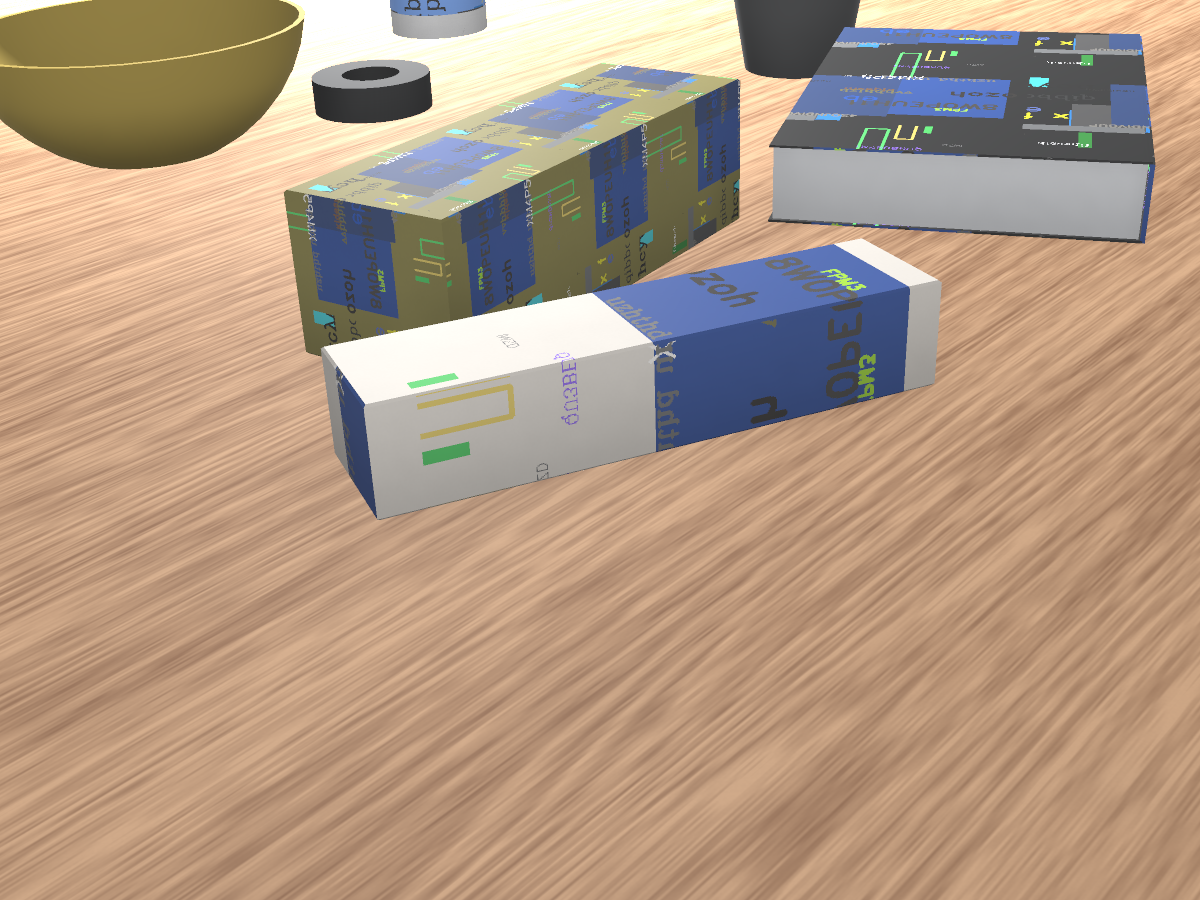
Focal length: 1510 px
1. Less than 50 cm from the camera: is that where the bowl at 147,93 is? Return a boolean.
False
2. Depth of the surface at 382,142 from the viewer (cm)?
78.6
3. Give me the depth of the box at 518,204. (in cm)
51.8
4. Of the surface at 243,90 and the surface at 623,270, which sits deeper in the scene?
surface at 243,90
